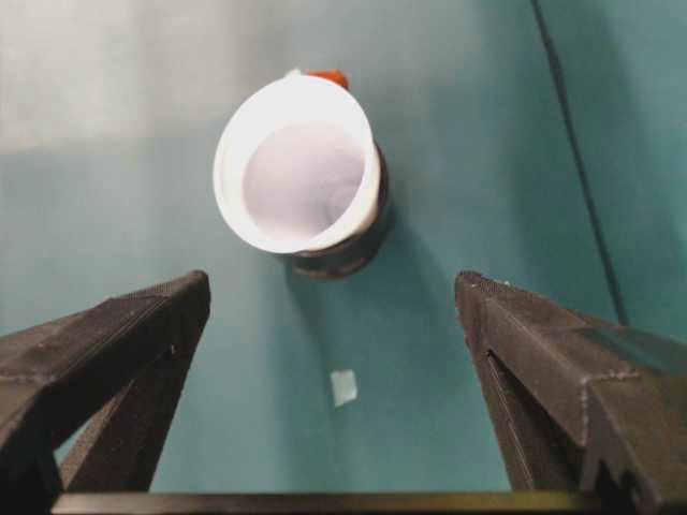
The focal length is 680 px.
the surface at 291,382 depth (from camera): 36.5 cm
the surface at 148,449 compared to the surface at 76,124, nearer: the surface at 148,449
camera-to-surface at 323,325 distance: 37.1 cm
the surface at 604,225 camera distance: 37.4 cm
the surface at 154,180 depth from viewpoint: 39.9 cm
